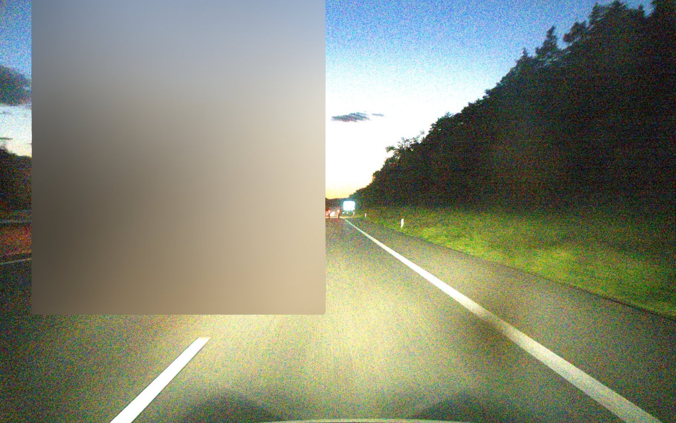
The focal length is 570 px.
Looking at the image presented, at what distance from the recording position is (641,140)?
24010mm

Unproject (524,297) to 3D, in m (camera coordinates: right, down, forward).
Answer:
(3.36, 1.59, 10.57)

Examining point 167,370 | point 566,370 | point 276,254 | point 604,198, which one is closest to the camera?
point 167,370

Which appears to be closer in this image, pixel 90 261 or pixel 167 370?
pixel 167 370

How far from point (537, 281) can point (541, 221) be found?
1450 cm

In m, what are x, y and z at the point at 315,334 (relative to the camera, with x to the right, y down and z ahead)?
(-0.34, 1.50, 7.08)

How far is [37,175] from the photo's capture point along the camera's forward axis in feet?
223

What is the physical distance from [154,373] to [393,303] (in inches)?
194

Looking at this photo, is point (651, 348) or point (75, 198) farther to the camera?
point (75, 198)

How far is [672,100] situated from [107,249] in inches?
1614

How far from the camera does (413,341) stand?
6.86 m

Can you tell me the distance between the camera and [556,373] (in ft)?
18.1

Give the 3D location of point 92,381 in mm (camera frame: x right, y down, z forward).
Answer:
(-2250, 1479, 5097)

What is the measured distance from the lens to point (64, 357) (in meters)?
5.81

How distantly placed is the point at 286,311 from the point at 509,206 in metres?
28.5

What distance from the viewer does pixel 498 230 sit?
30.4 meters

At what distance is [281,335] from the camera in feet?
23.0

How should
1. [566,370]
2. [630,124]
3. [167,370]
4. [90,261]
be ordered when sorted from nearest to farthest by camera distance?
[167,370]
[566,370]
[90,261]
[630,124]

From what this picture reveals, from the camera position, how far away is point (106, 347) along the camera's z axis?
20.8ft

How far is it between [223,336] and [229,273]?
690cm

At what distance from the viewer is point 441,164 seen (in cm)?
5755

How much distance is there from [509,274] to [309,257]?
675 centimetres
